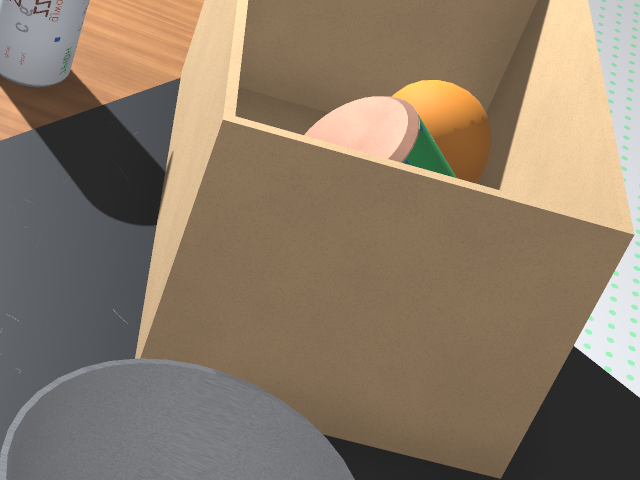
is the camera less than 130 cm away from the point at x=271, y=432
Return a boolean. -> True
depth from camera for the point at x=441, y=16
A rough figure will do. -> The camera is 108 cm from the point at x=441, y=16.
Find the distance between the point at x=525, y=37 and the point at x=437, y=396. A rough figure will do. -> It's about 29 cm.
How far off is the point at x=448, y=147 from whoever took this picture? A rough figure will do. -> 92 cm from the camera.
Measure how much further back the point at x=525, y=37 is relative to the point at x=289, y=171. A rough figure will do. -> About 28 cm further away.
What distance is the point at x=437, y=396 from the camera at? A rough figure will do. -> About 88 cm from the camera.
